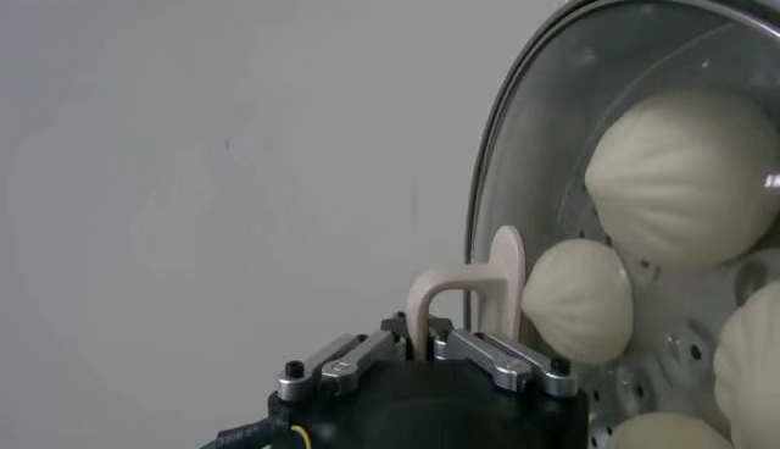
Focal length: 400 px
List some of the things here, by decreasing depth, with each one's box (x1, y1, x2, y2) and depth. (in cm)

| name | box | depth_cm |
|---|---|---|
| white steamed bun | [522, 239, 633, 364] | 23.5 |
| metal steamer pot | [466, 0, 780, 448] | 21.2 |
| white steamed bun | [585, 92, 780, 266] | 15.2 |
| white steamed bun | [714, 281, 780, 449] | 11.8 |

